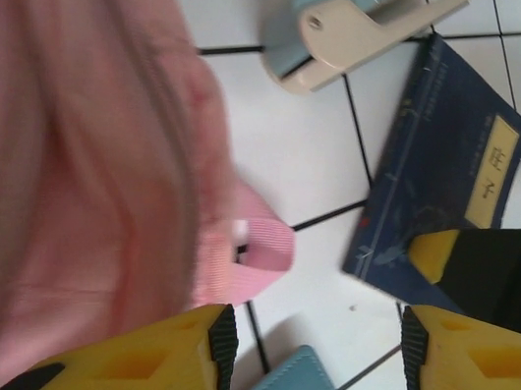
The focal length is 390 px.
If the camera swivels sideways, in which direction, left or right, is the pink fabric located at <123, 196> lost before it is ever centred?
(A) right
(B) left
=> A
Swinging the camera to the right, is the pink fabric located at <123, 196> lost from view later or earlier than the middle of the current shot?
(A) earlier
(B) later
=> A
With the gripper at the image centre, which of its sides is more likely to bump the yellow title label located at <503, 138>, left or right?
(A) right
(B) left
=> A
